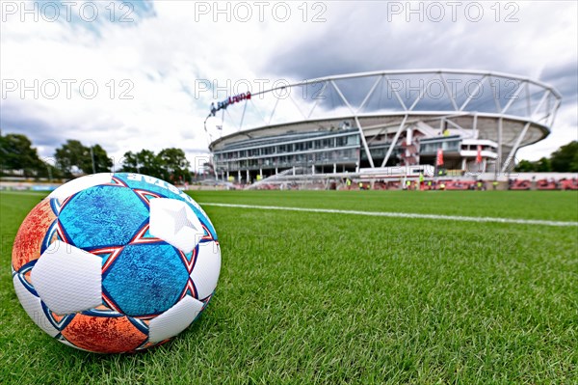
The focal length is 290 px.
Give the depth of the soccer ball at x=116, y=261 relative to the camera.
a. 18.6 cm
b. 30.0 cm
b.
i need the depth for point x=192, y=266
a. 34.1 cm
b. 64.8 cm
a.
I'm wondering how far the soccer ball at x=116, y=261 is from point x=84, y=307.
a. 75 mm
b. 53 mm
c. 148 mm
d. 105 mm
b.
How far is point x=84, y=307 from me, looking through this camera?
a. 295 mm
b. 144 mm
a.
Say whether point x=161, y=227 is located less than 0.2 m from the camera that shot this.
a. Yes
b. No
b.
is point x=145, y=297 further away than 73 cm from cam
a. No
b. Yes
a.
